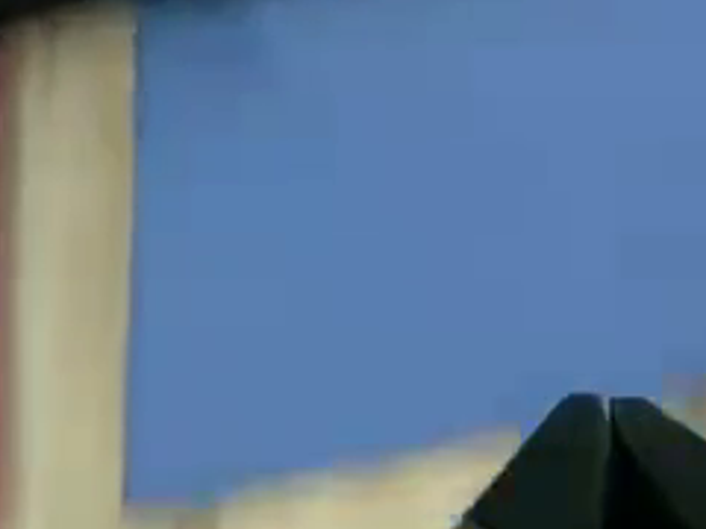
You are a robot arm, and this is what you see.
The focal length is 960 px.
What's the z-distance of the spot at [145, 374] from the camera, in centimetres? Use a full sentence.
Relative to the camera, the spot at [145, 374] sits at a depth of 34.5 centimetres.
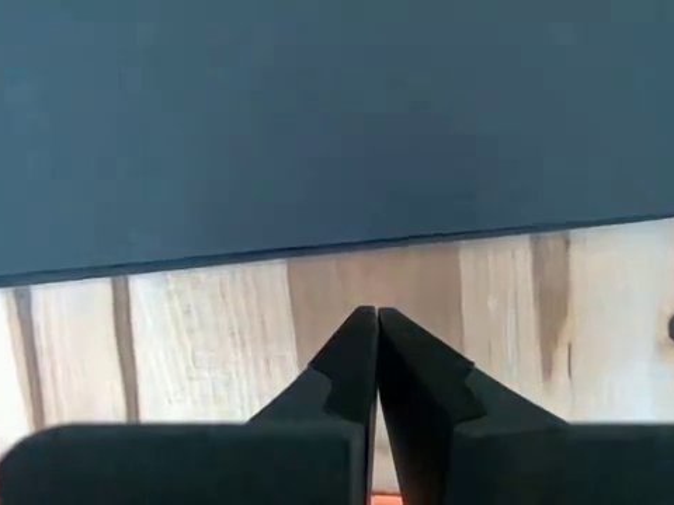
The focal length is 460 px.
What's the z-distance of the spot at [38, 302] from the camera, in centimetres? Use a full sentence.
Relative to the camera, the spot at [38, 302] sits at a depth of 13.6 centimetres.
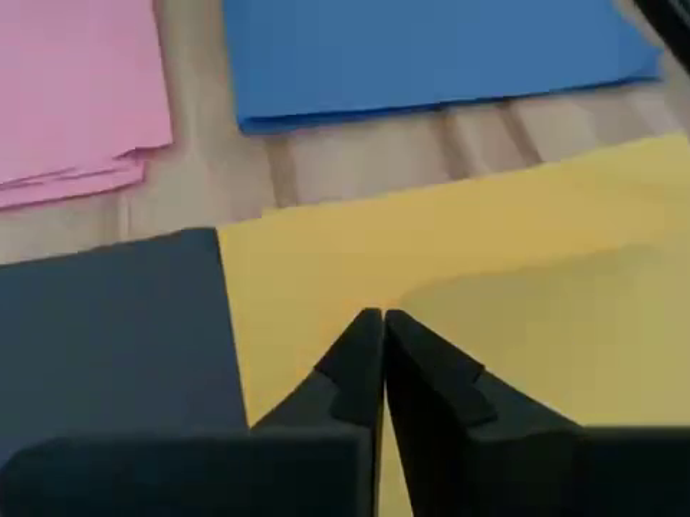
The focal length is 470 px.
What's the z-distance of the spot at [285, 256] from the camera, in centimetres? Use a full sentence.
Relative to the camera, the spot at [285, 256] sits at a depth of 27.0 centimetres.
